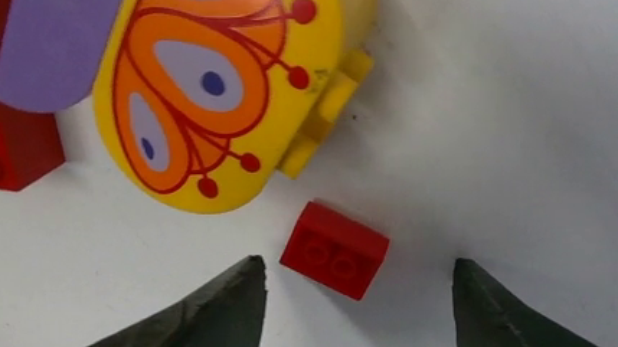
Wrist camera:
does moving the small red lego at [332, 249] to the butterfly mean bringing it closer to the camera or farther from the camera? Closer.
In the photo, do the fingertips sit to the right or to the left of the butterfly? Right.
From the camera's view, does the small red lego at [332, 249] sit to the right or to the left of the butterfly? Right.
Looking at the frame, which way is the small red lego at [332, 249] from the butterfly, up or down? Down.
